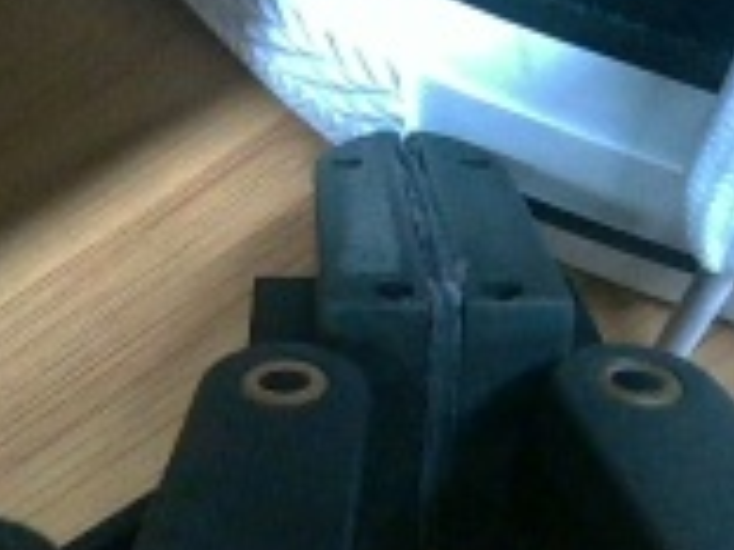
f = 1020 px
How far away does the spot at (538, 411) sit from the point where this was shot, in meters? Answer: Estimated at 0.08 meters.
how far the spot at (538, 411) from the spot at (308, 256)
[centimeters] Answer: Around 4 centimeters, point to point.
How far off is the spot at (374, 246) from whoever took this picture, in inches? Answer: Maybe 3 inches.
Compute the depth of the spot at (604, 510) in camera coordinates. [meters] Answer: The camera is 0.07 meters from the spot at (604, 510).
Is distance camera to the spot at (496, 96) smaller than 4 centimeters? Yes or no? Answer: no
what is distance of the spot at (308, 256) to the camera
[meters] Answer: Its depth is about 0.11 meters.
